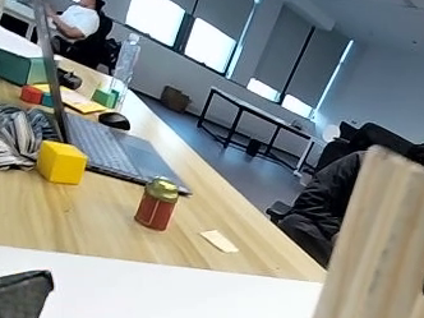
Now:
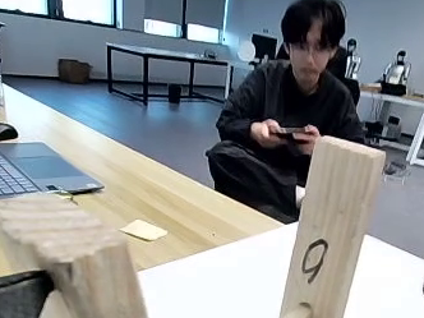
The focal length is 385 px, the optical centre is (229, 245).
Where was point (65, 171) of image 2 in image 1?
[164, 170]
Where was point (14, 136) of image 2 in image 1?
[127, 128]
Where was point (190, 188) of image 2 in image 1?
[264, 224]
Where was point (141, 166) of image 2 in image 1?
[224, 190]
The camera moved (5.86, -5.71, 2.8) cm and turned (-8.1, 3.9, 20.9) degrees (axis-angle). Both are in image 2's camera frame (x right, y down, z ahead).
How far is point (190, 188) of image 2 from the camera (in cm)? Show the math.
Match in image 1: (264, 224)
Lens distortion: small
Corrected for the turn = (264, 224) rotated by (8.1, -3.9, -20.9) degrees = (219, 163)
Disparity in x = 219 − 190 = 29 px
Pixels from centre = 219 − 229 = -10 px
Depth = (focal length × move right − pixels from centre × move ahead) / disparity = (385 × 5.86 − (-10) × 2.8) / 29 = (2256.1 − (-28)) / 29 = 2284.1 / 29 = 78.8 cm
